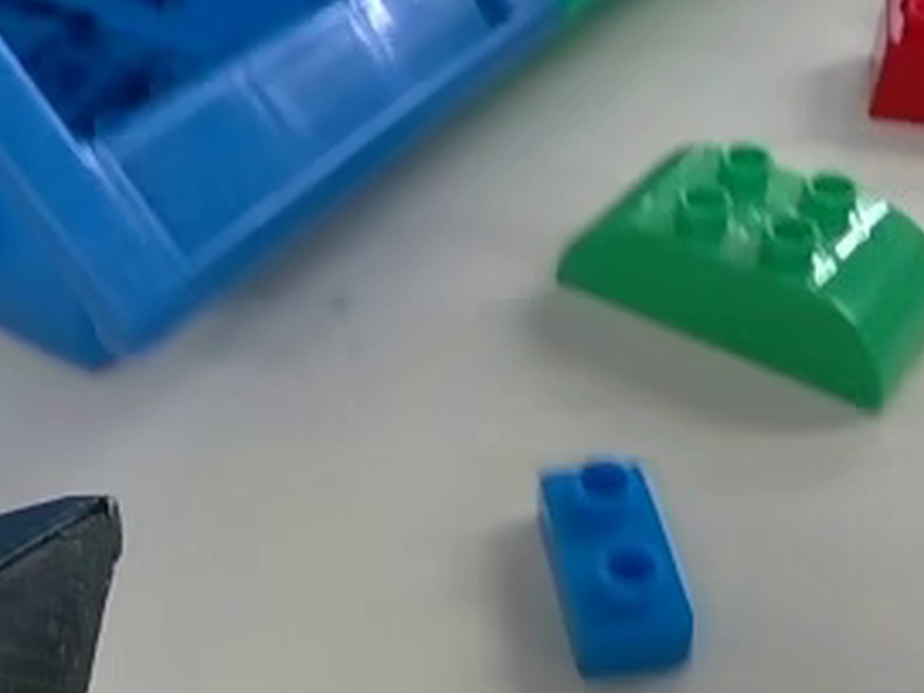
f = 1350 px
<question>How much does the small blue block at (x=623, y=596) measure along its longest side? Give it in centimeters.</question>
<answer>3.2 cm.</answer>
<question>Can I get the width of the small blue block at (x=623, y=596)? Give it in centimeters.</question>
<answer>1.7 cm.</answer>
